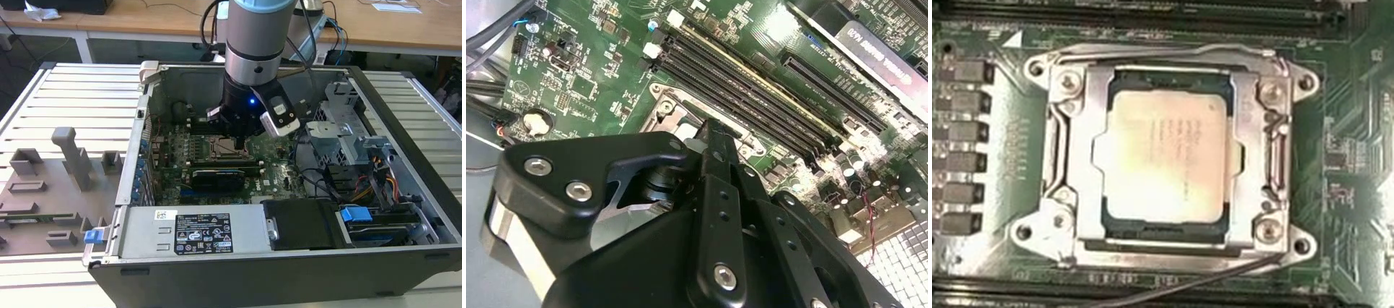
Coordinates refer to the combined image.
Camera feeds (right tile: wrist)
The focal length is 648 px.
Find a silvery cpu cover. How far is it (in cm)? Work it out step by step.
Pixel: (1079, 164)
Opposite edges: (1156, 268), (1158, 47)
Size in pixels = sqrt((1158 - 1156)^2 + (268 - 47)^2) = 221 px
Real size: about 7.5 cm
Depth = focal length * real size / size in pixels = 648 * 7.5 / 221 = 22.0 cm
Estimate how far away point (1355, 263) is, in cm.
21.8
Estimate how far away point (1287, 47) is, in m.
0.228
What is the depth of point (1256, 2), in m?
0.228
